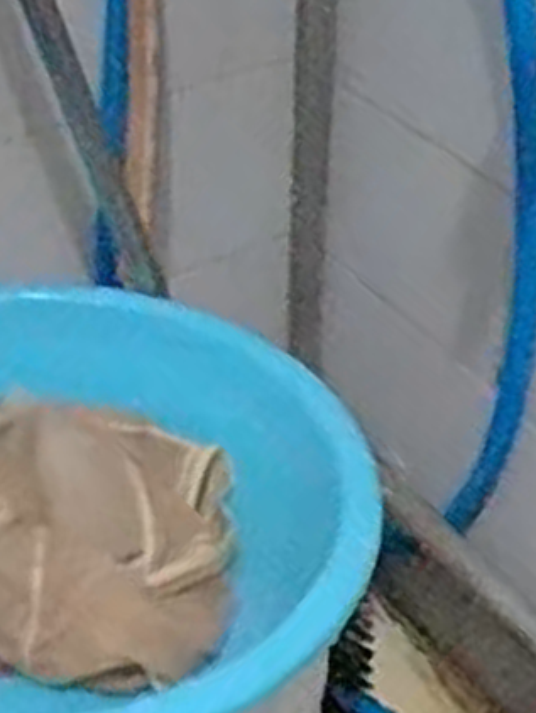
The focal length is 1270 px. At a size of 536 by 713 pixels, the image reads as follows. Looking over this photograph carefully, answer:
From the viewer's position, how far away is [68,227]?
85.4 centimetres

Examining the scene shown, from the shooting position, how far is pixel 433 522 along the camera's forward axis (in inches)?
36.20

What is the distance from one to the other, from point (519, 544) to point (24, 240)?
1.276 feet

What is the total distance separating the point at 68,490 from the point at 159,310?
0.452 ft

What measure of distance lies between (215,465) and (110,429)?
0.07 m

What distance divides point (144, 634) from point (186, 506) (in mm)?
84

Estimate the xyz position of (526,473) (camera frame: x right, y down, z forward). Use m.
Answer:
(0.170, 0.076, 0.854)

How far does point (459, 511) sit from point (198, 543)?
0.27 meters

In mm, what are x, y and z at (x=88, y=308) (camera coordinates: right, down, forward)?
(-110, -30, 778)

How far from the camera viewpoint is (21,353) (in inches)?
30.48

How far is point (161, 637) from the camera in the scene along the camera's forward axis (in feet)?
2.16

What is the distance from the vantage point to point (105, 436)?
75.6 centimetres

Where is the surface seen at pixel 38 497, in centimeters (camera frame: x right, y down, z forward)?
(-12.5, 7.6, 69.8)

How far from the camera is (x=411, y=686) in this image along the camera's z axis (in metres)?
1.04

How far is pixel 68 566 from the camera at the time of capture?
2.162 feet

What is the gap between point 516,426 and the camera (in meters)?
0.85

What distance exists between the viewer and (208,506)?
2.409 ft
